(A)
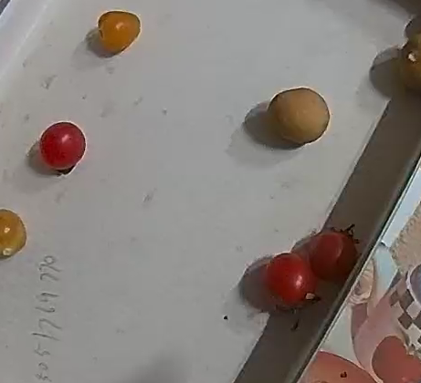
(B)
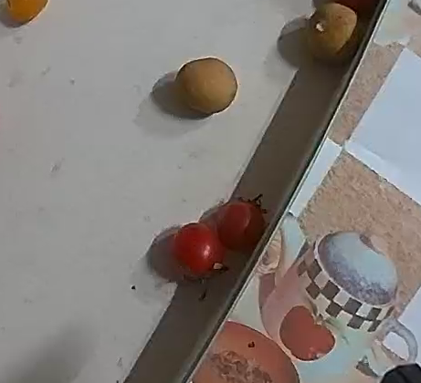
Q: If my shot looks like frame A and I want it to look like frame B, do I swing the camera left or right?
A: right
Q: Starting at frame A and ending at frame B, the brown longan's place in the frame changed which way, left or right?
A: left
